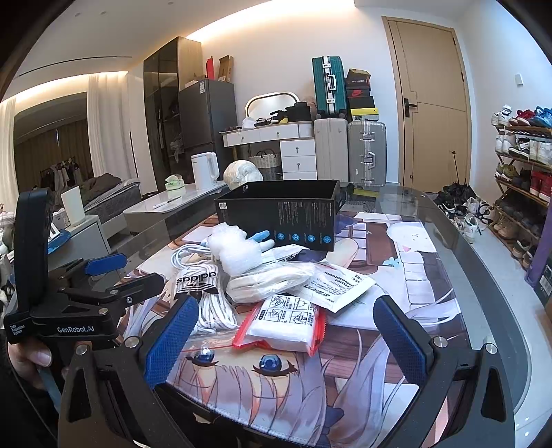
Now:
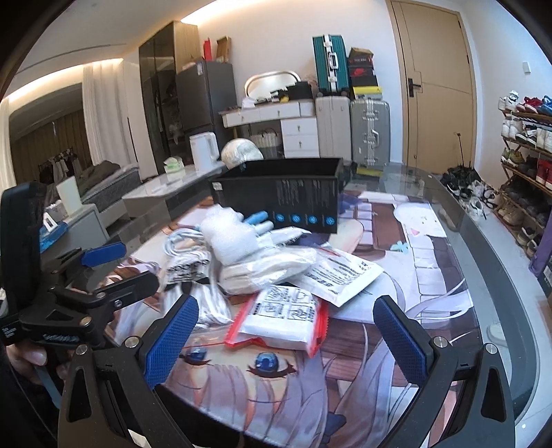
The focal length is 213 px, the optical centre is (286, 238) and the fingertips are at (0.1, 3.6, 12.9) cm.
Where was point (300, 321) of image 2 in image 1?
[301, 325]
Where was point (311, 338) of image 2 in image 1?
[310, 339]
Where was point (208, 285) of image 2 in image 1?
[216, 294]
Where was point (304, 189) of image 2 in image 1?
[304, 209]
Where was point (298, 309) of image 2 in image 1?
[299, 315]
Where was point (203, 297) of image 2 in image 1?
[212, 305]
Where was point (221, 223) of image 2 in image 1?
[228, 239]
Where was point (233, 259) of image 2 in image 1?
[239, 272]
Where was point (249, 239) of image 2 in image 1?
[253, 254]
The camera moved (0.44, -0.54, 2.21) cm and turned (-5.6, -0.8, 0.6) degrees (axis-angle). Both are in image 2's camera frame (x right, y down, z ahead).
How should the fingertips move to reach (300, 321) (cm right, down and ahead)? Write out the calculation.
Match in image 1: (301, 325)
Lens distortion: small
Corrected for the turn = (301, 325) rotated by (5.6, 0.8, -0.6) degrees = (304, 301)
Parallax in y = 301 - 321 = -20 px
Pixels from centre = 301 - 238 = 63 px
Depth = (focal length * move down - pixels from centre * move ahead) / parallax = (213 * (-0.54) - 63 * 2.21) / (-20) = (-115.02 - 139.23) / (-20) = -254.25 / (-20) = 12.7 cm
Right of the camera ~ 0.9 cm
Down from the camera ~ 5.3 cm
From the fingertips = (right, down, depth) - fingertips = (0.9, 5.3, 12.7) - (0.1, 3.6, 12.9) = (0.8, 1.7, -0.2) cm
Between the fingers? maybe
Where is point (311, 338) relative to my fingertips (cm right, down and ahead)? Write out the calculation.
Match in image 1: (310, 339)
Lens distortion: small
Corrected for the turn = (310, 339) rotated by (5.6, 0.8, -0.6) degrees = (313, 314)
Parallax in y = 314 - 338 = -24 px
Pixels from centre = 314 - 238 = 76 px
Depth = (focal length * move down - pixels from centre * move ahead) / parallax = (213 * (-0.54) - 76 * 2.21) / (-24) = (-115.02 - 167.96) / (-24) = -282.98 / (-24) = 11.8 cm
Right of the camera ~ 1.5 cm
Down from the camera ~ 6.0 cm
From the fingertips = (right, down, depth) - fingertips = (1.5, 6.0, 11.8) - (0.1, 3.6, 12.9) = (1.4, 2.4, -1.1) cm
Between the fingers? no
